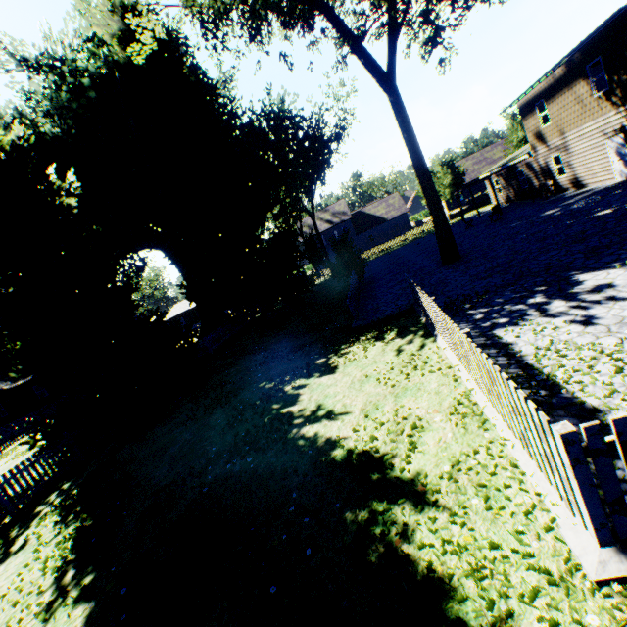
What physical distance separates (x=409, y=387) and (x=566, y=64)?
852 inches

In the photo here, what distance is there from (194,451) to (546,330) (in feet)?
29.0

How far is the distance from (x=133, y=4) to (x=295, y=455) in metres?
29.9

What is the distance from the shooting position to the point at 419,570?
320cm

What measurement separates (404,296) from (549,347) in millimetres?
8408

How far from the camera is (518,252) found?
12.5 metres

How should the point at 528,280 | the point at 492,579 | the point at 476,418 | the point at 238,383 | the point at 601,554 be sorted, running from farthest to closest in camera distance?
1. the point at 238,383
2. the point at 528,280
3. the point at 476,418
4. the point at 492,579
5. the point at 601,554

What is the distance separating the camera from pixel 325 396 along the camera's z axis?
26.3 feet

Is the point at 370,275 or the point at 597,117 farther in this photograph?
the point at 370,275

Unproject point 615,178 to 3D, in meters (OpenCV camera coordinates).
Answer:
(16.30, -7.26, 16.91)

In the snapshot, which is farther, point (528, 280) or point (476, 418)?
point (528, 280)

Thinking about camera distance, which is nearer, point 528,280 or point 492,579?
point 492,579

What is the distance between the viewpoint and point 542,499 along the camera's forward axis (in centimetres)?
329

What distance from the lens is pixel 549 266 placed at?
9.52 metres

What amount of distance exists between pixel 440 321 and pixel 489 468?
11.5 feet

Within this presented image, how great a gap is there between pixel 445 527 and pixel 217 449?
19.8ft

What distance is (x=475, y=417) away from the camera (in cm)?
490

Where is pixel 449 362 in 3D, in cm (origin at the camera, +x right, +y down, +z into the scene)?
(296, 108, 684)

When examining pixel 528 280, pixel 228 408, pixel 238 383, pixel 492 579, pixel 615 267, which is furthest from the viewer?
pixel 238 383

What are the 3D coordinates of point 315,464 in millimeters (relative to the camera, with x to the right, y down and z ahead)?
(44, 2689, 5570)

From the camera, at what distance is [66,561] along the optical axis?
620cm

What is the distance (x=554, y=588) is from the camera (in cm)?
262

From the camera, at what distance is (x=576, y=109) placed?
17.5m
